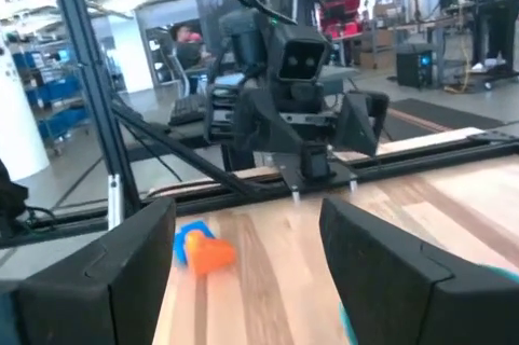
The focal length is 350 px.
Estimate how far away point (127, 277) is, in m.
0.066
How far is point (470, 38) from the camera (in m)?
4.058
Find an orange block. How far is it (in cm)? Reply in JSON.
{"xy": [209, 252], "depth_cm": 49.4}
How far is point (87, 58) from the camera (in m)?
0.582
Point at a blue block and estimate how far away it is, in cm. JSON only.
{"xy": [197, 225], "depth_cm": 55.4}
